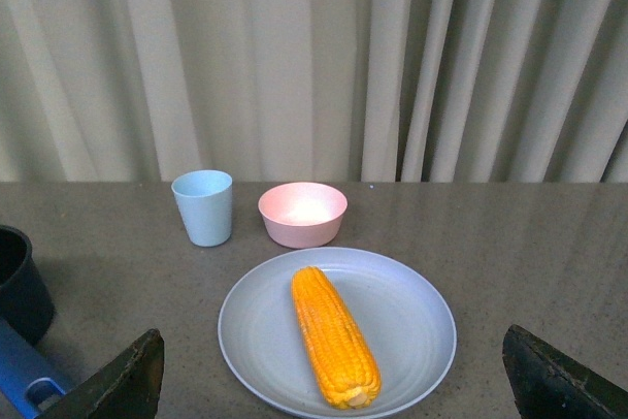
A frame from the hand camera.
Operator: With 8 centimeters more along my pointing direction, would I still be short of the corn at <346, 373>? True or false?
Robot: True.
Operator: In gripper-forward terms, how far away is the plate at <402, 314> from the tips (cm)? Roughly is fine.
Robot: 26
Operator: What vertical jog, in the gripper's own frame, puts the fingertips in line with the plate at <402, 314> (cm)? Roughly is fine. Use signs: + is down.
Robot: 21
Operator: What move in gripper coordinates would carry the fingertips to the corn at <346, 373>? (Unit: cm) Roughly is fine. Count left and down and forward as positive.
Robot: -3, 18, 16
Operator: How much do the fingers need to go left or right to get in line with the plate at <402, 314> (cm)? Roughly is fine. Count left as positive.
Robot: -10
